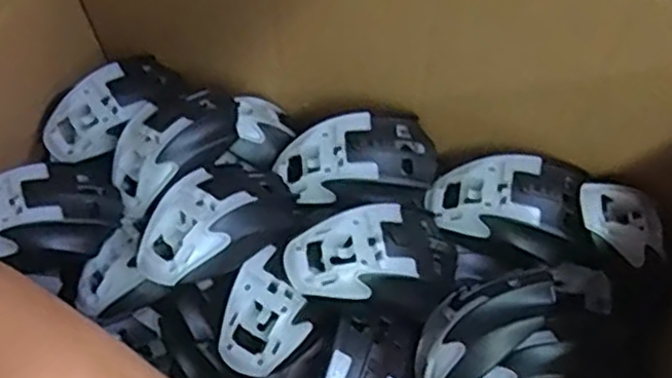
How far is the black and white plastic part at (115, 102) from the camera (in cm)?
56.7
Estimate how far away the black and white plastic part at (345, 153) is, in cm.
51.1
